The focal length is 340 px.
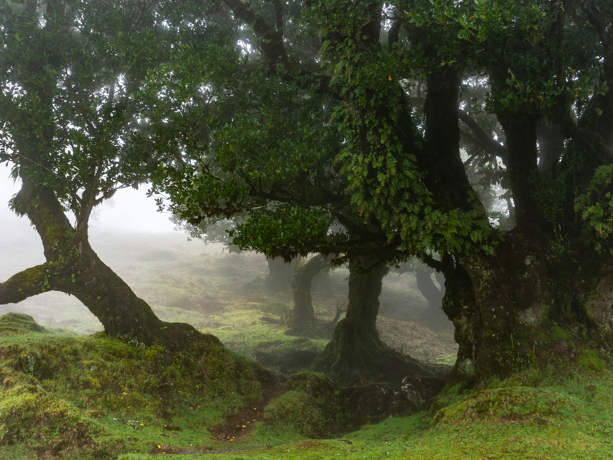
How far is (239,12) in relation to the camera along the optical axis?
12.5 m

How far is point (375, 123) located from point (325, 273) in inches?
832

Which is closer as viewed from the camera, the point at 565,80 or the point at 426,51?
the point at 565,80

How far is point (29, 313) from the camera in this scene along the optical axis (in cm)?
2801

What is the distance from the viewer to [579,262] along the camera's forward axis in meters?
8.38

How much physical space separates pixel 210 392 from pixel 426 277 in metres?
26.1

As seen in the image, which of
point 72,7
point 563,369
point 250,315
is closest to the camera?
point 563,369

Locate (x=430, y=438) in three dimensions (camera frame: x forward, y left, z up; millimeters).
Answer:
(6187, -2257, -3773)

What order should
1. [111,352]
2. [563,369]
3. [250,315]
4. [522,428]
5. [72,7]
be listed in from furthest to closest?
[250,315]
[72,7]
[111,352]
[563,369]
[522,428]

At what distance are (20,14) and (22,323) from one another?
953 centimetres

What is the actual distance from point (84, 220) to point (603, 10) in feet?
52.8

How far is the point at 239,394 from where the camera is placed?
10.7m

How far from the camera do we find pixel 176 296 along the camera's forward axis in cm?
3161

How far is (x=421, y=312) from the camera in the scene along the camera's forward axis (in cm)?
3178

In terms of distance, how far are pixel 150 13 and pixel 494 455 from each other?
57.9ft

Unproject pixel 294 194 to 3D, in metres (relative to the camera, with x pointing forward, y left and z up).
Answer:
(9.62, 0.33, 0.98)

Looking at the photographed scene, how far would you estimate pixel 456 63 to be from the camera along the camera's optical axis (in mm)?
8583

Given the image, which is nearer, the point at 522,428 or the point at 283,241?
the point at 522,428

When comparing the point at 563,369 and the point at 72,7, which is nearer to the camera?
the point at 563,369

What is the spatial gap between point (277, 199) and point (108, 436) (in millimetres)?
6135

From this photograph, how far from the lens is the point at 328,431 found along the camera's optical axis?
9.59 metres

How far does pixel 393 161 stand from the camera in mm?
7973

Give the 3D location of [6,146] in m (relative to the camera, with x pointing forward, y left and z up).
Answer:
(10.21, 8.63, 2.40)
